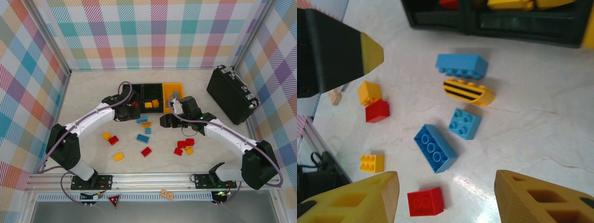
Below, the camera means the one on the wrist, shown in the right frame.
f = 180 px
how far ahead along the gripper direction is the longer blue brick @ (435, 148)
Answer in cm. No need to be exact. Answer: 13 cm along the approach axis.
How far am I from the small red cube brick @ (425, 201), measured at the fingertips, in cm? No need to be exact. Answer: About 18 cm from the small red cube brick @ (425, 201).
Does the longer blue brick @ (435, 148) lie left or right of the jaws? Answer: Left, no doubt.
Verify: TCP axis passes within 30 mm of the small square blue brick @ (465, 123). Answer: No
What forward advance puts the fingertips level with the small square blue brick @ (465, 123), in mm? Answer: Around 127 mm forward.
